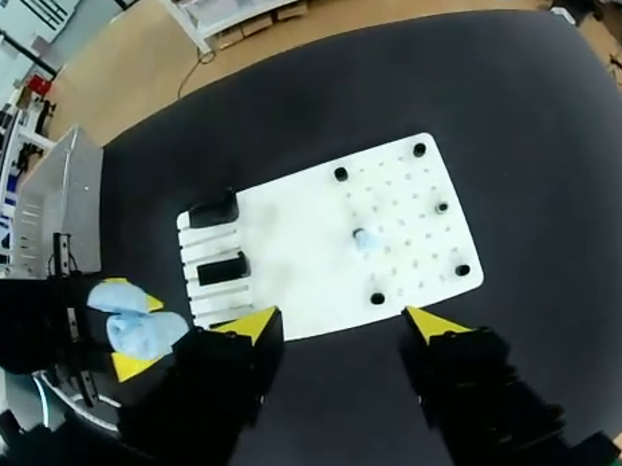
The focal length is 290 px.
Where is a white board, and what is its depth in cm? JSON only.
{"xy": [413, 255], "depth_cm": 24.9}
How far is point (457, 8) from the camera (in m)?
1.199
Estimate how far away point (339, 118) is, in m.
0.296
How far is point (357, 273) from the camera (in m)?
0.251
